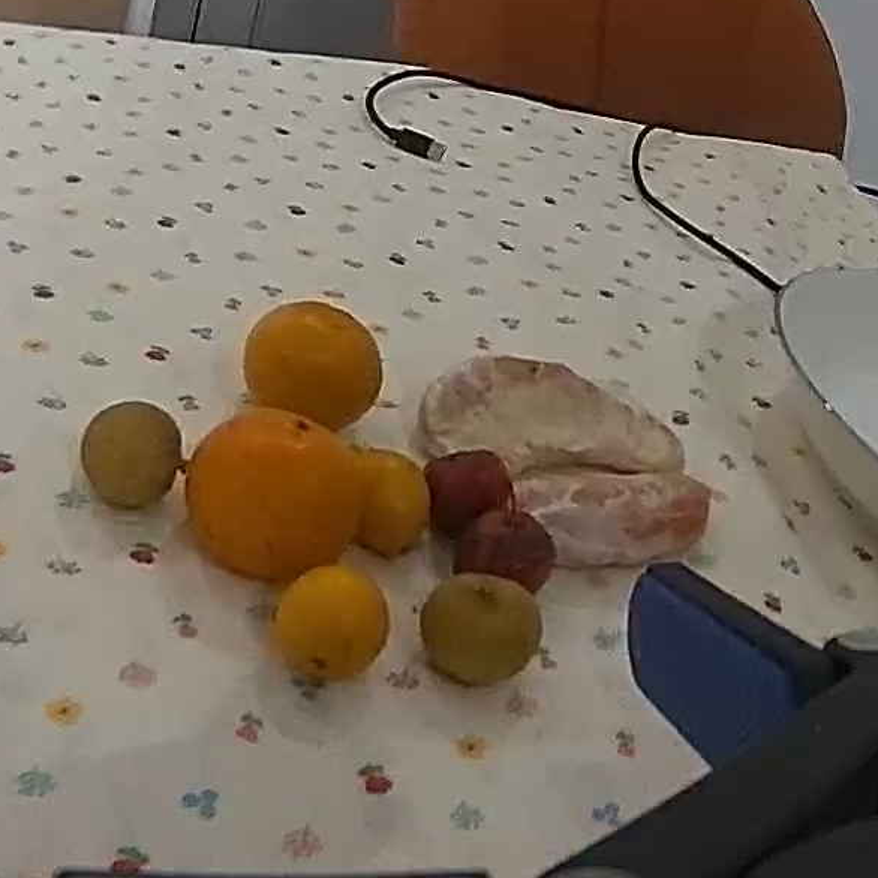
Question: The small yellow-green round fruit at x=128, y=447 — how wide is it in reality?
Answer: 2.5cm

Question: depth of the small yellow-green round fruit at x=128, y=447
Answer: 27.0cm

